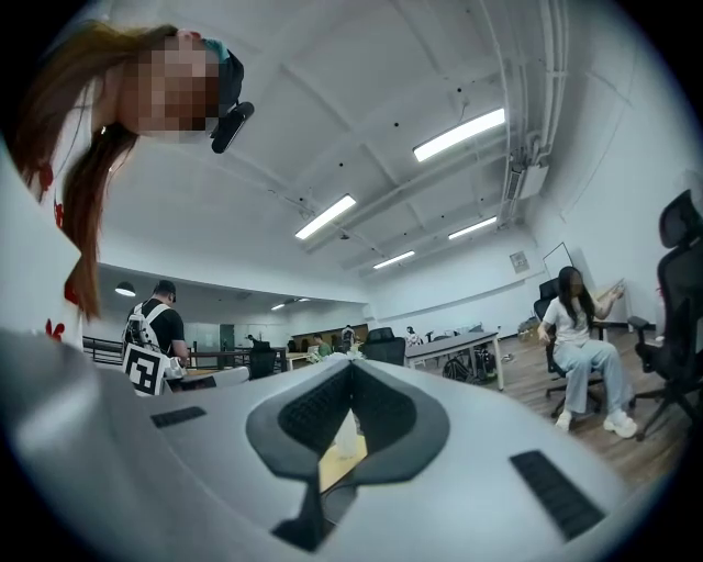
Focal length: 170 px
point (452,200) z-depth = 3208 millimeters
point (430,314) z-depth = 4845 millimeters
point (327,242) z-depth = 4051 millimeters
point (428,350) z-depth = 1822 millimeters
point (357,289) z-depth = 5770 millimeters
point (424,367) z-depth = 3455 millimeters
